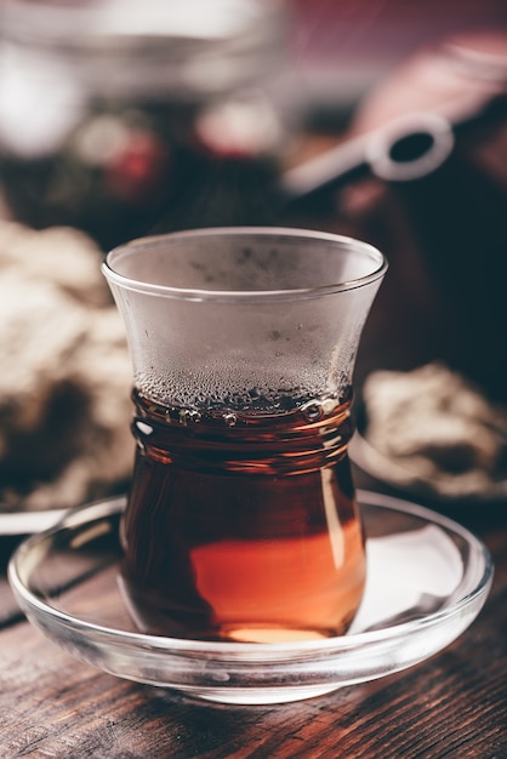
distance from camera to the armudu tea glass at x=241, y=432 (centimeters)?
37.8cm
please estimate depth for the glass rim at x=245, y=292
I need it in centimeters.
36.3cm
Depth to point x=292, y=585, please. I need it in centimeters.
38.3cm
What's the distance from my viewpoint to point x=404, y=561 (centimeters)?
42.8cm
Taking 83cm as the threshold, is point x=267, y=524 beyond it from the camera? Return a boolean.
False
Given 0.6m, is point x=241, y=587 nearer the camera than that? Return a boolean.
True
